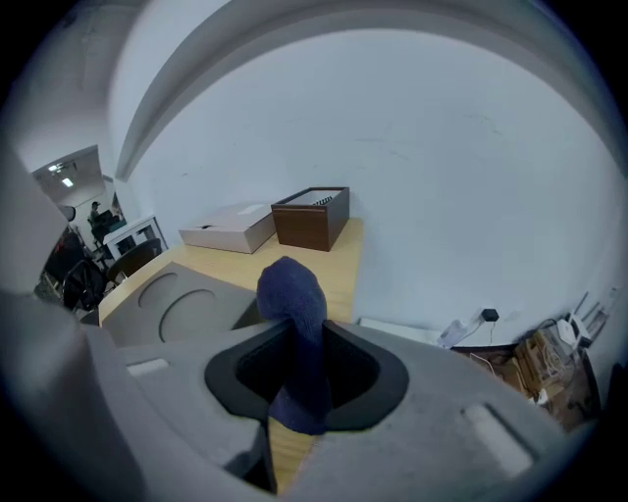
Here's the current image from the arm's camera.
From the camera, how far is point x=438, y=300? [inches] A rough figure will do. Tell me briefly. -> That's 18 inches.
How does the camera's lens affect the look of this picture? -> Strong fisheye distortion with dark corners.
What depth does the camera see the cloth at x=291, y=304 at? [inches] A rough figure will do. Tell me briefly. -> Close to 4 inches.
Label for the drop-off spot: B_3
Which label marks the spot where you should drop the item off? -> B_3
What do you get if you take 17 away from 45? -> Taking 17 away from 45 leaves 28.
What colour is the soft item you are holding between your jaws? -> It is dark blue.
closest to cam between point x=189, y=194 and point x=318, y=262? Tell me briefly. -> Going with point x=318, y=262.
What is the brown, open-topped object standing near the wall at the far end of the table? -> It is a brown box.
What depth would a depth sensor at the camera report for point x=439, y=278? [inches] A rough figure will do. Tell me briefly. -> The depth is 17 inches.
